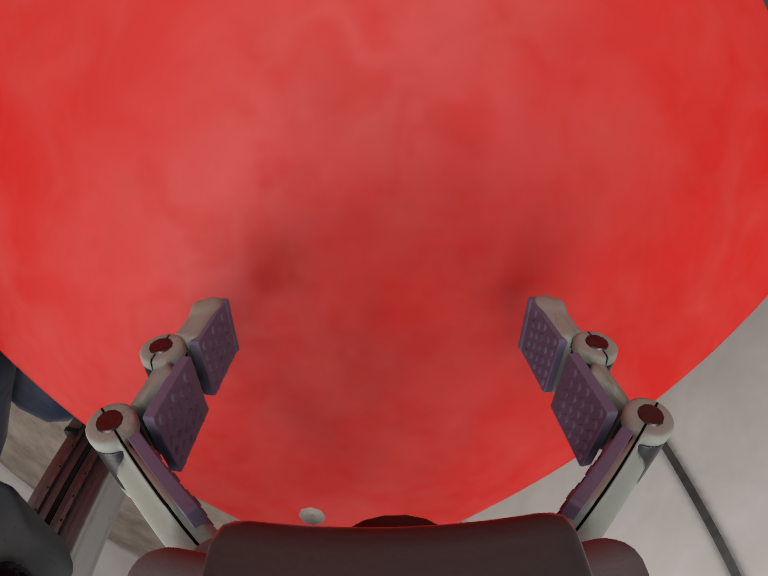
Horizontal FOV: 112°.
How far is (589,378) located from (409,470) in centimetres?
15.6

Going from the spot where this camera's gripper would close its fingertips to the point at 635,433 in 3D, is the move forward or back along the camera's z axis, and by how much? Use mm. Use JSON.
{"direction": "back", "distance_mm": 64}

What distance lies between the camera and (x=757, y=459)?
0.818 metres

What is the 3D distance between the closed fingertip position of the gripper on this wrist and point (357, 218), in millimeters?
40

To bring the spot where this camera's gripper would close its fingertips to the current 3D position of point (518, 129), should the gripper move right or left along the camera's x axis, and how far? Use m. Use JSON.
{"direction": "right", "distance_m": 0.051}

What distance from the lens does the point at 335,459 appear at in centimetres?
21.3

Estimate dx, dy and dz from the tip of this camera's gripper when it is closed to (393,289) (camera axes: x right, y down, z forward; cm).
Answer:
(0.6, -1.2, 2.1)

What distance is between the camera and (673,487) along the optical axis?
1.028m

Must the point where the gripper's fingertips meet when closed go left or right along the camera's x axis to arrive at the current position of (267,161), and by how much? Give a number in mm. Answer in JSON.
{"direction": "left", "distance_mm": 41}

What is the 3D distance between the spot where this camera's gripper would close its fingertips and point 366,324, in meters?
0.030

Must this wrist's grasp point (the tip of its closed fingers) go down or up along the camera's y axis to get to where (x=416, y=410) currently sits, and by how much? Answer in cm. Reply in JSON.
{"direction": "down", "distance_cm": 5.0}

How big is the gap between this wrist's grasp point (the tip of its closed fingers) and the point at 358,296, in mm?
26

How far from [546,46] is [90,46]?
17.7cm

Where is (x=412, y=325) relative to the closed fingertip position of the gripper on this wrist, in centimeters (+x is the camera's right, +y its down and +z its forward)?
(1.4, 0.4, 3.0)

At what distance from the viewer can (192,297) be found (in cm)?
16.1

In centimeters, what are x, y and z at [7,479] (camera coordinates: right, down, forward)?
(-394.5, 200.7, 240.9)

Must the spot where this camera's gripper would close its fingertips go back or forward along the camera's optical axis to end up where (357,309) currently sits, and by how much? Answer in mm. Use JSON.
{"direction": "forward", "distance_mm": 26}

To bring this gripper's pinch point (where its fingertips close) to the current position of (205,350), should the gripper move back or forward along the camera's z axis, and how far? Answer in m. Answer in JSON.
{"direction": "back", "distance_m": 0.027}

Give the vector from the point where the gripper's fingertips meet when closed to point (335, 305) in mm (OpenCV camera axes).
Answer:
(-19, -5, 24)

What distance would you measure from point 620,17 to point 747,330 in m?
1.750
